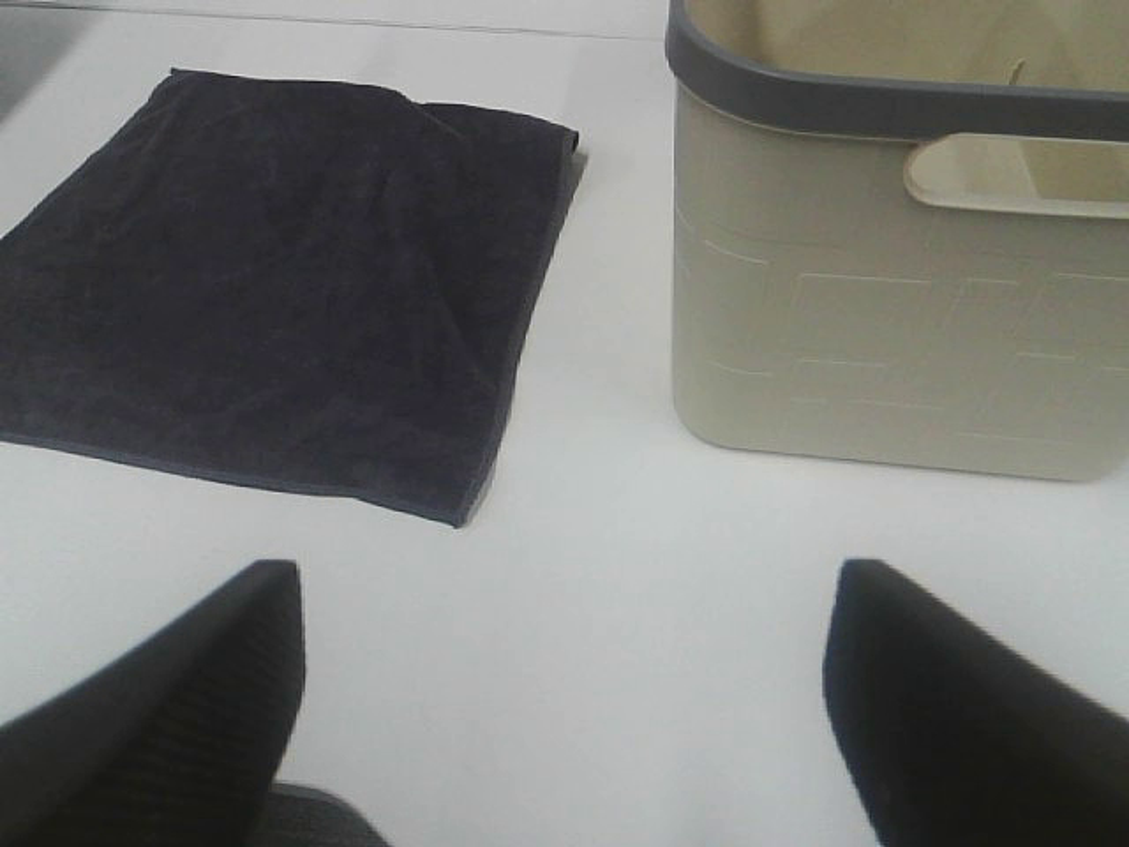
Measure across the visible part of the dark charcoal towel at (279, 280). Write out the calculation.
Real size: about 32.3 cm
Edges: (13, 229), (526, 328)
Size in pixels = sqrt((526 - 13)^2 + (328 - 229)^2) = 522 px
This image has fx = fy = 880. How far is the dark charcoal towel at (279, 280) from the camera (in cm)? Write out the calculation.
Depth = focal length * real size / size in pixels = 880 * 32.3 / 522 = 54.5 cm
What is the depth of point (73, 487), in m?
0.426
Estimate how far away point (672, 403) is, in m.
0.457
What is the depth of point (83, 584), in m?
0.394
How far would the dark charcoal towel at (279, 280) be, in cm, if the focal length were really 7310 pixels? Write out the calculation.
Depth = focal length * real size / size in pixels = 7310 * 32.3 / 522 = 452.3 cm
